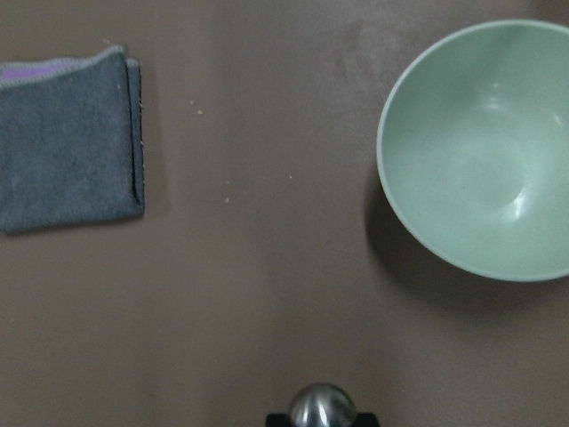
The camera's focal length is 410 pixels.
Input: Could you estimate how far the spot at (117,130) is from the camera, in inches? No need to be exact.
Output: Roughly 11 inches
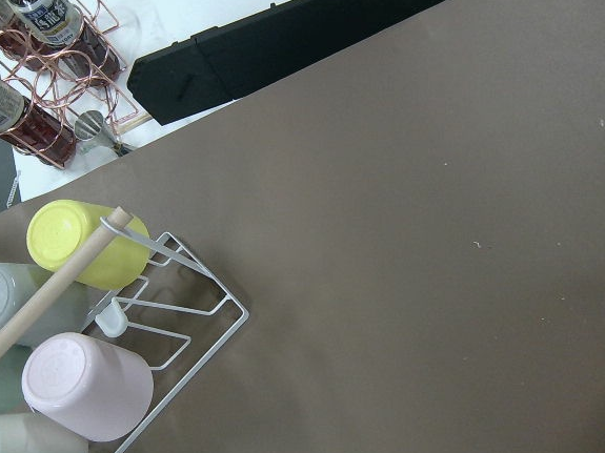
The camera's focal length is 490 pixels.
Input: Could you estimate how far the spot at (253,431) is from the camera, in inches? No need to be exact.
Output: Roughly 18 inches
